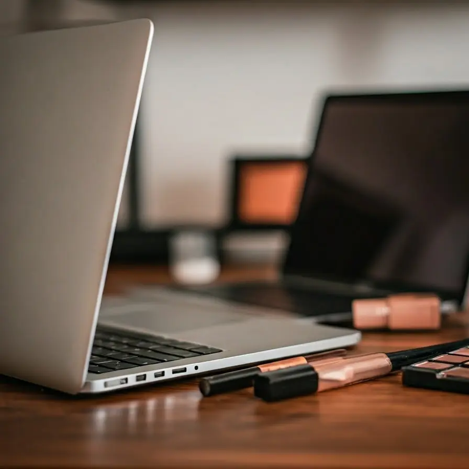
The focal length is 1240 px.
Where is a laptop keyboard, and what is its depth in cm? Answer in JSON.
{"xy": [138, 350], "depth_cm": 91.0}
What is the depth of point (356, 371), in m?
0.86
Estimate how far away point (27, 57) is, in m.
0.90
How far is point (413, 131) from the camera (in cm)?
125.8
